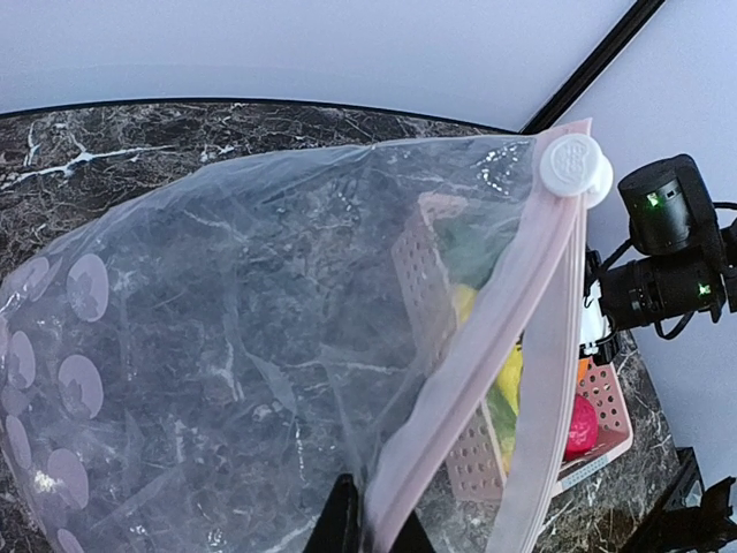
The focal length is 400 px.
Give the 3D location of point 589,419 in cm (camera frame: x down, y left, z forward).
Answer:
(14.8, -24.1, 34.6)

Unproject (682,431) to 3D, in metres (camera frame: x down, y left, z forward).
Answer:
(0.284, -0.600, 0.521)

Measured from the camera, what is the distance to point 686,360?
518 millimetres

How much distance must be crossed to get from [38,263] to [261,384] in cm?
22.3

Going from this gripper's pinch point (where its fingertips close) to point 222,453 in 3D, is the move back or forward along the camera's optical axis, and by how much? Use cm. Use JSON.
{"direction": "forward", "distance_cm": 17.4}

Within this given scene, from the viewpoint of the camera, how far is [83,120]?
35.2 cm

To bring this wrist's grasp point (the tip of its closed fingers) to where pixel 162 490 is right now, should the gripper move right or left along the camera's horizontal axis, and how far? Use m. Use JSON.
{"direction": "left", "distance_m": 0.144}

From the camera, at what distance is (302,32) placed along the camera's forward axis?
429 mm

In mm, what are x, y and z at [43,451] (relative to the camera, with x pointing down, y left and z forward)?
(126, 230, 204)

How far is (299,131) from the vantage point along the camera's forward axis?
47.0 centimetres

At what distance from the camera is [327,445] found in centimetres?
29.8

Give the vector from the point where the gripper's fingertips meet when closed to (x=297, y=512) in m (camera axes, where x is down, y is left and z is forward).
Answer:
(0.126, 0.049, 0.173)

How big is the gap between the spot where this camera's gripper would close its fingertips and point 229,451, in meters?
0.217

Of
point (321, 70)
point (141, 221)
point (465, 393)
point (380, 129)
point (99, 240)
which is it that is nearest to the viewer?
point (465, 393)

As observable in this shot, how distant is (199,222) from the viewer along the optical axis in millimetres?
338

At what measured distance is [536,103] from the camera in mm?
689

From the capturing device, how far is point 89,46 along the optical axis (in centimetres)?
32.6

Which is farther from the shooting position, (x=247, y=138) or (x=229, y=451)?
(x=247, y=138)

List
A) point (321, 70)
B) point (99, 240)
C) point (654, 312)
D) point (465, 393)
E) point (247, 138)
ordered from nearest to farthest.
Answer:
point (465, 393) → point (654, 312) → point (99, 240) → point (247, 138) → point (321, 70)

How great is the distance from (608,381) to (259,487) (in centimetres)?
37.2

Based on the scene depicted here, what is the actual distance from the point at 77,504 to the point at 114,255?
203 mm

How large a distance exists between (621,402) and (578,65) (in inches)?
24.76

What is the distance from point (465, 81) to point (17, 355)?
69.5 cm

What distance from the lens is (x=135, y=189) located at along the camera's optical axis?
0.343m

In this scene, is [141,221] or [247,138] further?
[247,138]

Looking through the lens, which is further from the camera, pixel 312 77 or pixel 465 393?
pixel 312 77

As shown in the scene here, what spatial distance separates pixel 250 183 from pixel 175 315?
0.494 ft
